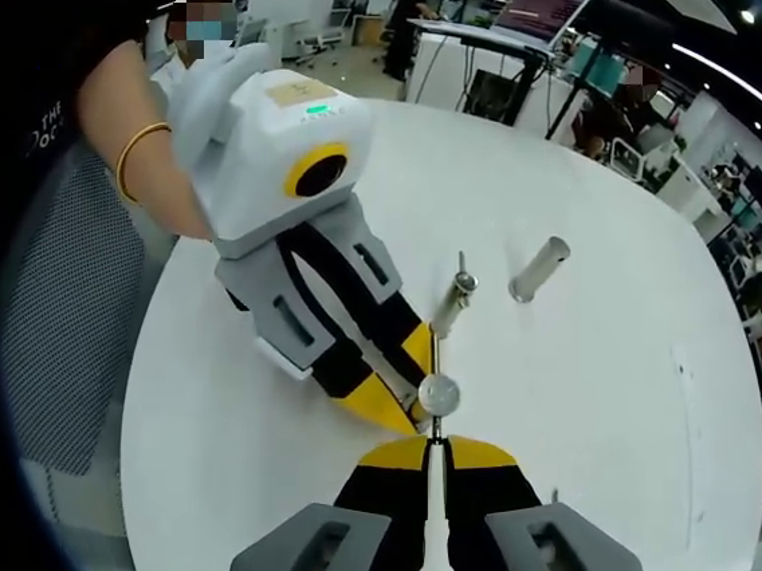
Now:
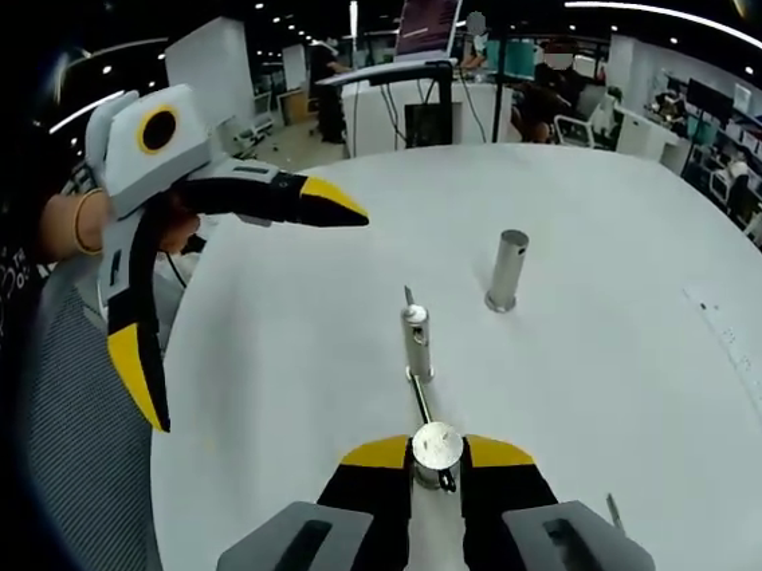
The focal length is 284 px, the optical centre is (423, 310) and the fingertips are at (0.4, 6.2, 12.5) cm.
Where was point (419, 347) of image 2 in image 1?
[455, 309]
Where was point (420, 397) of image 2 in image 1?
[434, 350]
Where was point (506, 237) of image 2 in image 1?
[552, 242]
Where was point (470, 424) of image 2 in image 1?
[467, 389]
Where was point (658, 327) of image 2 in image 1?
[641, 372]
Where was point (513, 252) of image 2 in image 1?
[553, 257]
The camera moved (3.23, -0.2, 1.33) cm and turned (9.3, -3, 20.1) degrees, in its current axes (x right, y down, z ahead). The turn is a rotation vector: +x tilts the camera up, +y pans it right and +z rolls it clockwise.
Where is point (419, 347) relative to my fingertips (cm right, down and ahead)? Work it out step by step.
Match in image 1: (455, 309)
Lens distortion: small
With the camera's turn undone = (455, 309) rotated by (-9.3, 3, -20.1) degrees = (476, 341)
Disparity in x = 476 - 419 = 57 px
Pixels from centre = 476 - 423 = 53 px
Depth = (focal length * move right - pixels from centre * move ahead) / disparity = (284 * 3.23 - 53 * 1.33) / 57 = (917.32 - 70.49) / 57 = 846.83 / 57 = 14.9 cm
Right of the camera = (x - centre x) * depth / focal length = (419 - 423) * 14.9 / 284 = -0.2 cm
Down from the camera = (y - centre y) * depth / focal length = (347 - 310) * 14.9 / 284 = 1.9 cm
Offset = (right, down, depth) - fingertips = (-0.2, 1.9, 14.9) - (0.4, 6.2, 12.5) = (-0.6, -4.3, 2.4) cm
Between the fingers? no
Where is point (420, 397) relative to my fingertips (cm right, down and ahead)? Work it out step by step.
Match in image 1: (434, 350)
Lens distortion: small
With the camera's turn undone = (434, 350) rotated by (-9.3, 3, -20.1) degrees = (471, 389)
Disparity in x = 471 - 420 = 51 px
Pixels from centre = 471 - 423 = 48 px
Depth = (focal length * move right - pixels from centre * move ahead) / disparity = (284 * 3.23 - 48 * 1.33) / 51 = (917.32 - 63.84) / 51 = 853.48 / 51 = 16.7 cm
Right of the camera ~ -0.2 cm
Down from the camera ~ 5.3 cm
Offset = (right, down, depth) - fingertips = (-0.2, 5.3, 16.7) - (0.4, 6.2, 12.5) = (-0.6, -0.9, 4.2) cm
Between the fingers? no
